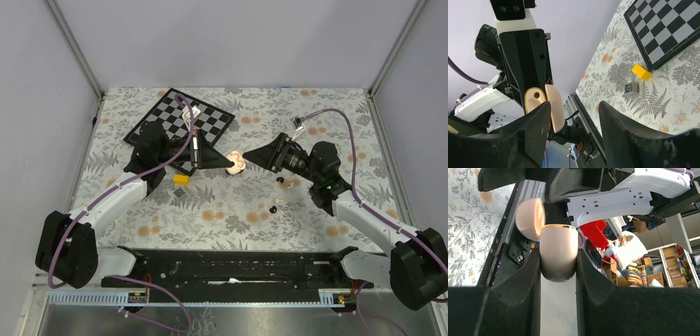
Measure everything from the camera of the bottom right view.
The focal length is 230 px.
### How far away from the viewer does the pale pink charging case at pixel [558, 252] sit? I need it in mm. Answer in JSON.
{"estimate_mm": 122}

